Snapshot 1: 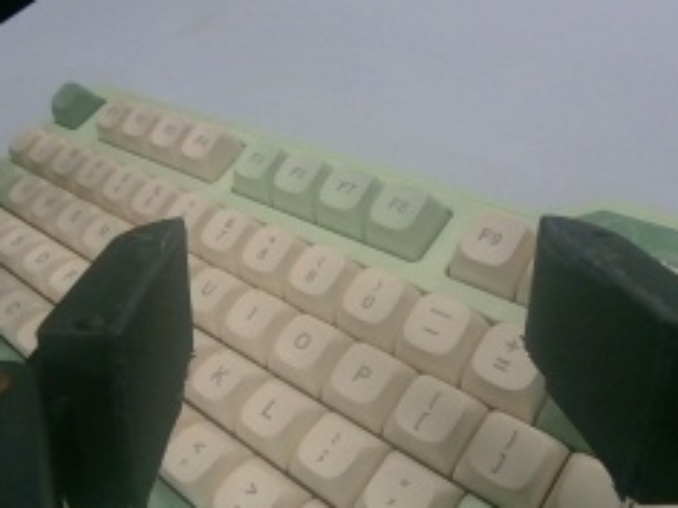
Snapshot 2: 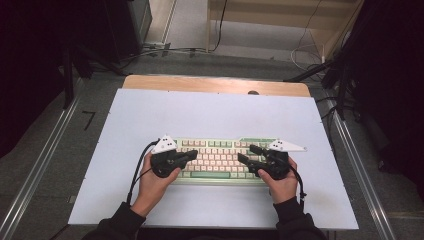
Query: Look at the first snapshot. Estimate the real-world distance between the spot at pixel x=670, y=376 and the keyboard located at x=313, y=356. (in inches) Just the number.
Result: 3.8
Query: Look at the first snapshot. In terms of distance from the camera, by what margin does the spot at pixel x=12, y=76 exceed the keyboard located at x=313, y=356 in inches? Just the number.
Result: 9.4
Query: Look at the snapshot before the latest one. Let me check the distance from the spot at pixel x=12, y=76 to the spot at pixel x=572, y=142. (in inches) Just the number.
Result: 13.5
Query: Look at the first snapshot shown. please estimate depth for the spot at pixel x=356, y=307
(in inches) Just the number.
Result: 6.3
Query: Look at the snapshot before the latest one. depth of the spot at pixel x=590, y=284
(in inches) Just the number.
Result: 3.3
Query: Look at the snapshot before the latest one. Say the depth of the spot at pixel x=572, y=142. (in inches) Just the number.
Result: 9.0
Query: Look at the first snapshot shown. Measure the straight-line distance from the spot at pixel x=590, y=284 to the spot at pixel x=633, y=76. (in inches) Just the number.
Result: 7.6
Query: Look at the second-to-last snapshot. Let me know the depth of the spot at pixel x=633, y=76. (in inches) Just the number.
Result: 9.6
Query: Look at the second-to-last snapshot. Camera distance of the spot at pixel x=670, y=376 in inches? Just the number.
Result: 2.8
